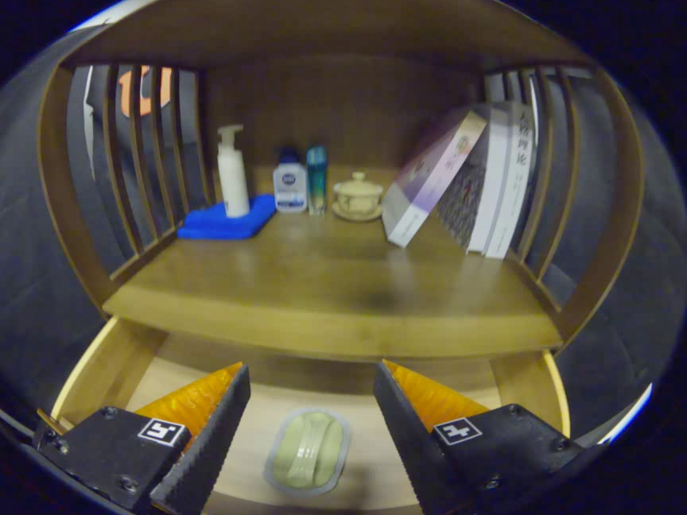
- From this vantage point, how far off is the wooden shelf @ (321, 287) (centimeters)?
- 26.7 centimeters
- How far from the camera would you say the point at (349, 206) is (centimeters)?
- 40.4 centimeters
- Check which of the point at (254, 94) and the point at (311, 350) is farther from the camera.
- the point at (254, 94)
